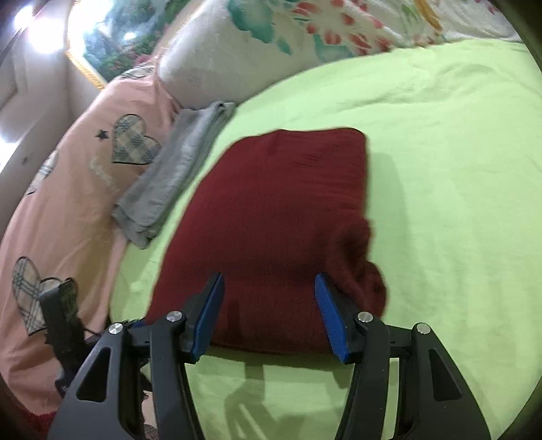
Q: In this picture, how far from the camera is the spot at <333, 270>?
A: 105 mm
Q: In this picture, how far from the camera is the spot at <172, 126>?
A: 672 mm
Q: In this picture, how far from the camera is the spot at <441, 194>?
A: 138 mm
